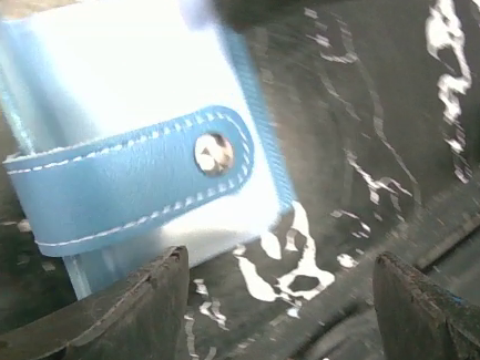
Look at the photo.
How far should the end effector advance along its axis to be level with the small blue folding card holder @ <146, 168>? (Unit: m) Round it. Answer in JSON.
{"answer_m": 0.03}
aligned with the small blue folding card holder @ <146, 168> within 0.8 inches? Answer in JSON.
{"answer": false}
